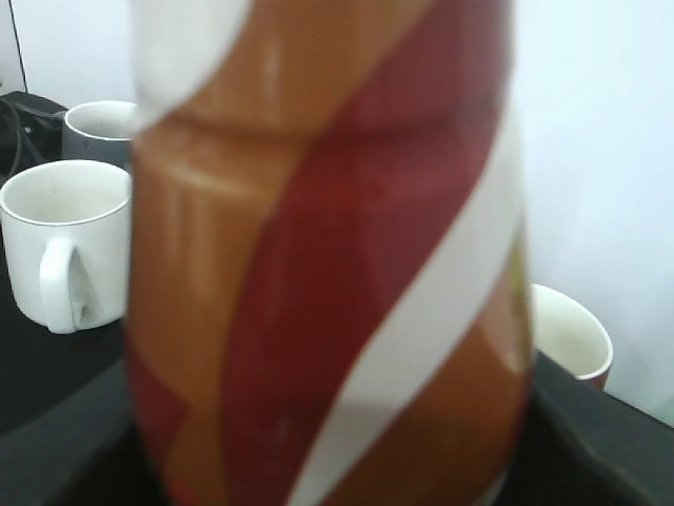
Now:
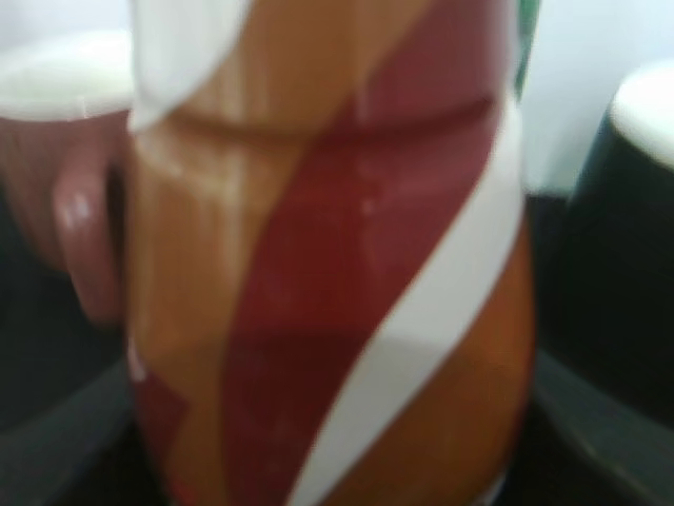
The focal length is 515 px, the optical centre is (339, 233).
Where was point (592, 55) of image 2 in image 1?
out of view
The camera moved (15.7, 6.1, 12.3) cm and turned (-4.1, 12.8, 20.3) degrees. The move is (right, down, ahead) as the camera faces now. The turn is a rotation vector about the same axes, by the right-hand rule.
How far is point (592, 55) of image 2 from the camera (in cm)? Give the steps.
In image 1: out of view, so can't triangulate
Estimated depth ≈ 29.8 cm
